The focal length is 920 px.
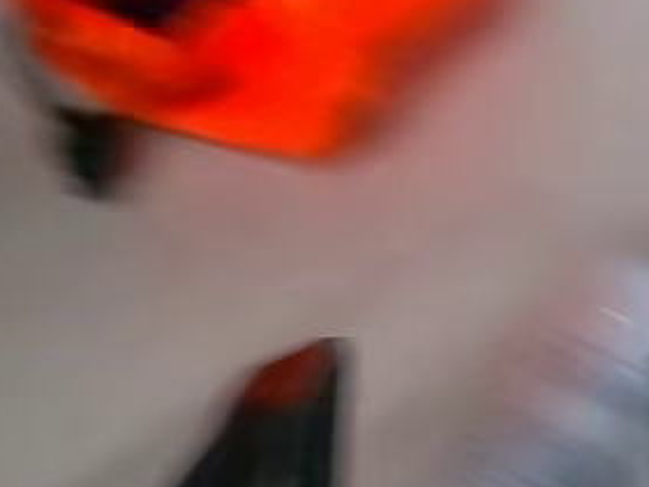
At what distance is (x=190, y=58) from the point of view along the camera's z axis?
0.725ft

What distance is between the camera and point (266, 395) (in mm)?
82

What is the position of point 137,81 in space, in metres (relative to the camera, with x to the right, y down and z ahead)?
(-0.043, -0.038, 0.222)

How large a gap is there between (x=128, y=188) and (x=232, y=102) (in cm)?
3.2

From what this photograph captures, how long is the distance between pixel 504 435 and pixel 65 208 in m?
0.12

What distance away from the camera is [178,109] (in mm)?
226

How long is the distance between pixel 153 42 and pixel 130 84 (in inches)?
0.45

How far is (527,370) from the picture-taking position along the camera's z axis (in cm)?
17.3

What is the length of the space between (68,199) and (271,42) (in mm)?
61

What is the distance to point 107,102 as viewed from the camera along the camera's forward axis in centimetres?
22.6

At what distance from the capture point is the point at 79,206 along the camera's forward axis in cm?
22.3

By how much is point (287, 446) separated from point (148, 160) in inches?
6.51

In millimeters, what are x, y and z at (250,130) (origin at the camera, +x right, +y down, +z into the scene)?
(-17, -27, 225)

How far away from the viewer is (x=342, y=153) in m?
0.23

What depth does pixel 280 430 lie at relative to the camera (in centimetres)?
7.6

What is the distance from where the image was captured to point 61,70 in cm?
22.5

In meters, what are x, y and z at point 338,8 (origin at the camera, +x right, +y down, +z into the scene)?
(0.004, -0.055, 0.218)
